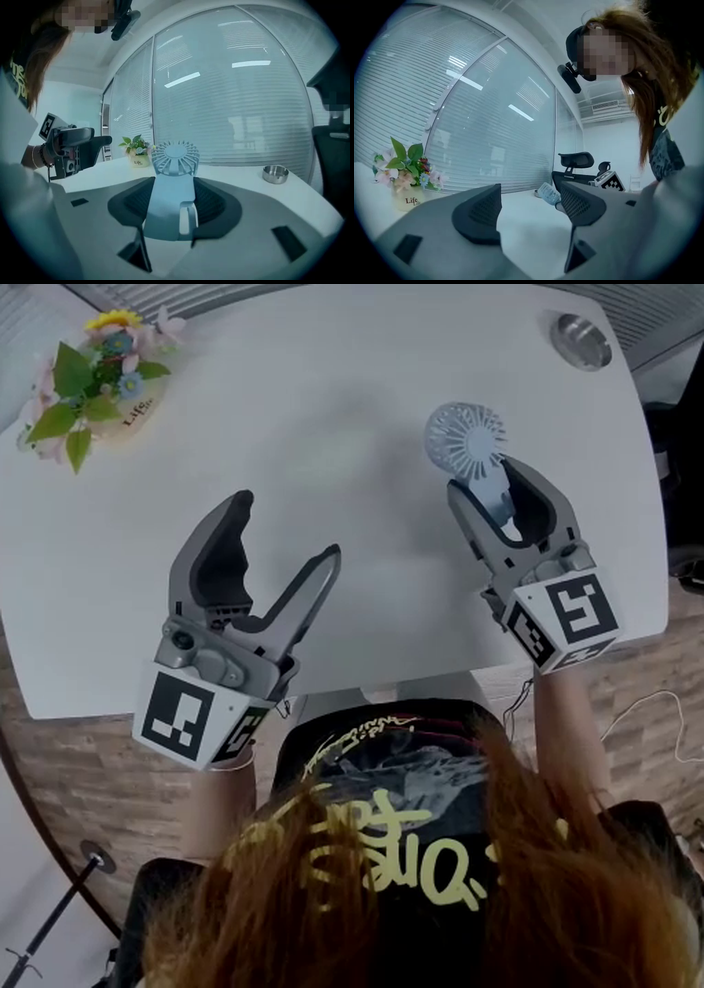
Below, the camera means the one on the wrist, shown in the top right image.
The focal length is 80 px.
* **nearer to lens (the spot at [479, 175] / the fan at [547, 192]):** fan at [547, 192]
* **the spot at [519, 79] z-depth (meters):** 0.687
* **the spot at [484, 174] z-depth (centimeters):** 42.3
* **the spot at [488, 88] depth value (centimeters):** 47.0
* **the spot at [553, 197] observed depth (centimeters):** 19.6
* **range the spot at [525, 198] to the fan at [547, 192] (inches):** 14.0
